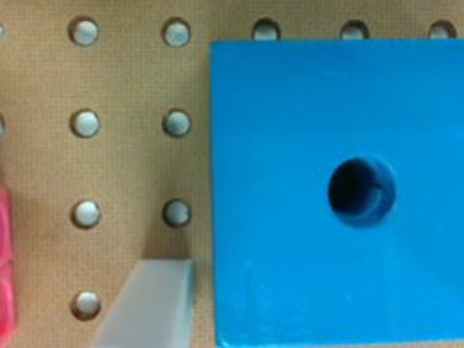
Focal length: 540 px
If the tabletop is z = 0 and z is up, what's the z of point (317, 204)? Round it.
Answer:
3 cm
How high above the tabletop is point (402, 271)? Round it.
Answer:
3 cm
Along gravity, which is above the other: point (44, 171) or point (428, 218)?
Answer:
point (428, 218)
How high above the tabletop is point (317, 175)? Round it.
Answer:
3 cm
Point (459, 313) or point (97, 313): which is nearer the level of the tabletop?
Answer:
point (97, 313)
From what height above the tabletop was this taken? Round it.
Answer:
15 cm
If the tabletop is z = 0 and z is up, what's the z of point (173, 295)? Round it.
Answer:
3 cm
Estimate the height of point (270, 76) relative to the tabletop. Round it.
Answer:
3 cm
